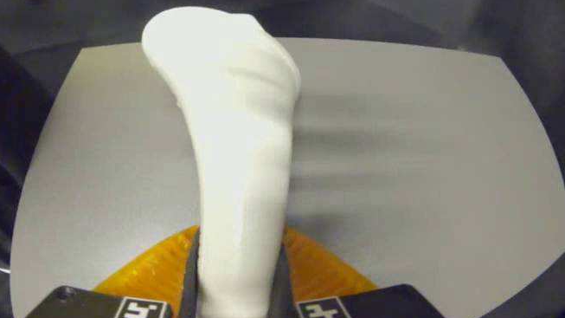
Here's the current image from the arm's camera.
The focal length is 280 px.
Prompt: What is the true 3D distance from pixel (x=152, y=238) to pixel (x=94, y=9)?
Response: 20 inches

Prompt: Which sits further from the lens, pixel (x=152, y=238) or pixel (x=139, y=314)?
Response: pixel (x=152, y=238)

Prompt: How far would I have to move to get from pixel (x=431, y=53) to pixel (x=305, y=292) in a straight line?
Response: 13 inches

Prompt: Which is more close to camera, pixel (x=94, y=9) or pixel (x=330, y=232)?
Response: pixel (x=330, y=232)

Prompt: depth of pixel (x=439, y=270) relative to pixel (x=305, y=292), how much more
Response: 3 inches

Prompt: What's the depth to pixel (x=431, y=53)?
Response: 12 inches

